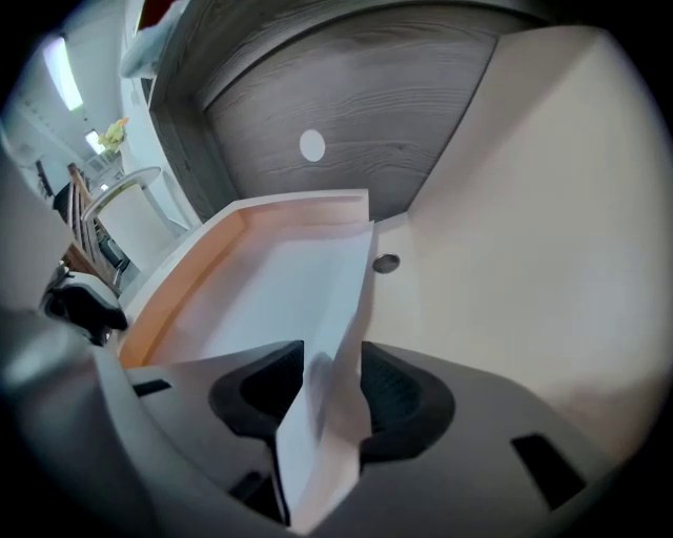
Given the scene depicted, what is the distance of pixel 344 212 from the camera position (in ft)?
0.699

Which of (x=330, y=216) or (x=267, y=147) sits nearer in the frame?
(x=330, y=216)

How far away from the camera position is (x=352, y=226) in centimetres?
21.9

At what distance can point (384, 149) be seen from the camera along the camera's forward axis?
0.561 feet

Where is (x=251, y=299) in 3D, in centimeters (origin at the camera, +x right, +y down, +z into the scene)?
(-8.9, 3.7, 15.6)

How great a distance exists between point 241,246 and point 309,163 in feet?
0.567

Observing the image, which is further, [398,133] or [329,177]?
[329,177]

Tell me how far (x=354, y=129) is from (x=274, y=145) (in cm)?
15.7

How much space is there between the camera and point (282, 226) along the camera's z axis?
9.19 inches

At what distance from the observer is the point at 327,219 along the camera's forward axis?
0.727 feet

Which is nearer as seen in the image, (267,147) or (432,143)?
(432,143)

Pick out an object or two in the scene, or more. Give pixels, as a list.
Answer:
- small round stud (386, 263)

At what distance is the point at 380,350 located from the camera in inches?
3.49

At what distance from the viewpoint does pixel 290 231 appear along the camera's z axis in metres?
0.225

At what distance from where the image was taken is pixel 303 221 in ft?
0.741

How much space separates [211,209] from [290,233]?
0.315m

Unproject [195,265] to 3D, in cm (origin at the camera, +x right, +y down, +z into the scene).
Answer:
(-17.9, 0.0, 16.5)

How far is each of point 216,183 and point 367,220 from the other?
414mm
